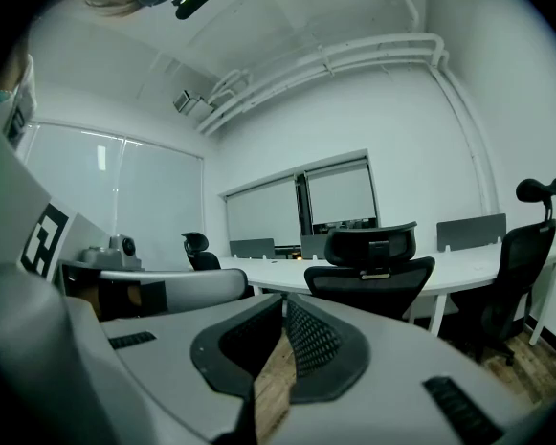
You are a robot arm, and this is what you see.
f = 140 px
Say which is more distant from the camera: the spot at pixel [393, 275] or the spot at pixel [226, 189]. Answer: spot at pixel [226, 189]
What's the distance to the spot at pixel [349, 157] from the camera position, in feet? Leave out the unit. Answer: 4.2
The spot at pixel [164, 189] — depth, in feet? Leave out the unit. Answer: 5.2
